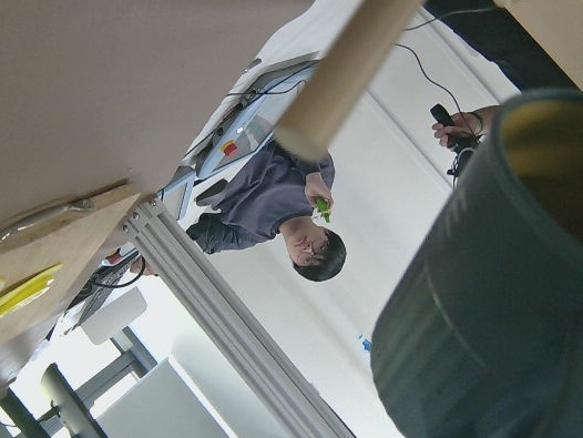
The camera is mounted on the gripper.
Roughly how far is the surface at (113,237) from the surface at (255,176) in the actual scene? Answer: 109.9 cm
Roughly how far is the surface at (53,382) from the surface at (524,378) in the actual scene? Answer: 121.5 cm
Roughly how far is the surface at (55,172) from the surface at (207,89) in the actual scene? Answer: 15.2 cm
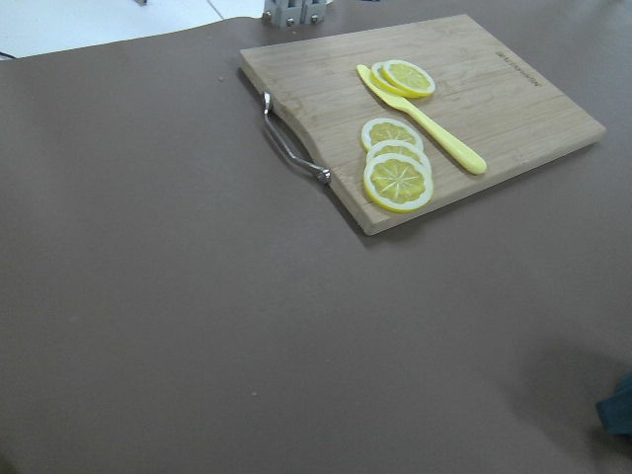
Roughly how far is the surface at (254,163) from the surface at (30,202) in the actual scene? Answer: 16.8 cm
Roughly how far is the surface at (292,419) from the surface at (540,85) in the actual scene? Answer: 46.8 cm
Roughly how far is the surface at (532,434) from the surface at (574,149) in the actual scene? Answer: 31.8 cm
